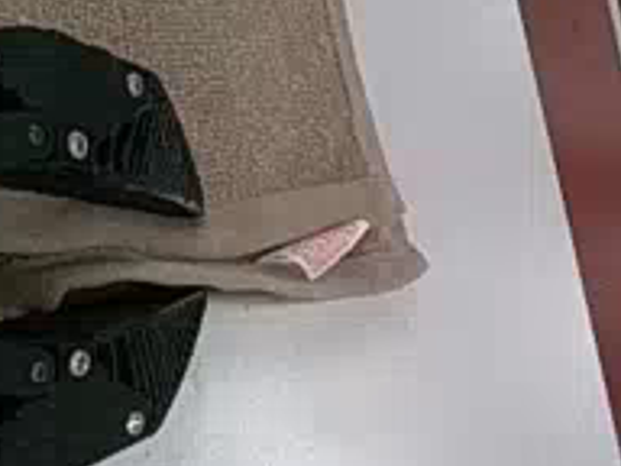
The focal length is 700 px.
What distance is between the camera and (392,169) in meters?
0.296

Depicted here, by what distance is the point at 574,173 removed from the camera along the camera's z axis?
2.316 m

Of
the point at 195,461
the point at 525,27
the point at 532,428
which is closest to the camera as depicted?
the point at 195,461

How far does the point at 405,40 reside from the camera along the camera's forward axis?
319mm

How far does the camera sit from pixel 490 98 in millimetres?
359

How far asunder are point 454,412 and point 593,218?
7.460ft

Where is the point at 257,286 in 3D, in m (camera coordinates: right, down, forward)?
(-0.016, 0.017, 0.227)

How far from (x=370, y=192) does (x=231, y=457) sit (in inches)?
4.25

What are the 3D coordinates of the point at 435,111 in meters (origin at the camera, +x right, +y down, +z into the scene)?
(0.058, -0.057, 0.324)

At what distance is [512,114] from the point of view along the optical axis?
372mm

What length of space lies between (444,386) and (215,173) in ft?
0.447

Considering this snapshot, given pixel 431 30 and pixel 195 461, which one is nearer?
pixel 195 461

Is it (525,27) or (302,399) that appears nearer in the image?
(302,399)

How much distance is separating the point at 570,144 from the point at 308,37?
2274mm

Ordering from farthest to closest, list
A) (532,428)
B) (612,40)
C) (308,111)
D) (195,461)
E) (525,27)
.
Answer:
1. (612,40)
2. (525,27)
3. (532,428)
4. (308,111)
5. (195,461)

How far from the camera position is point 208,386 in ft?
0.739

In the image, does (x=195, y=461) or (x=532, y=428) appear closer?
(x=195, y=461)

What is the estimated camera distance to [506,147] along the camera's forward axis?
0.362 m

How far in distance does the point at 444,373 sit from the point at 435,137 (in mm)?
107

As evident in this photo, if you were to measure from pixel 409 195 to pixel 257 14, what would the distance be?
97 millimetres

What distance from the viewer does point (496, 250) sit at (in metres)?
0.338

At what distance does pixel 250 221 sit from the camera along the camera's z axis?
23.2 cm

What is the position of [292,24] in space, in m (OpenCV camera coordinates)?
(-0.005, -0.076, 0.263)
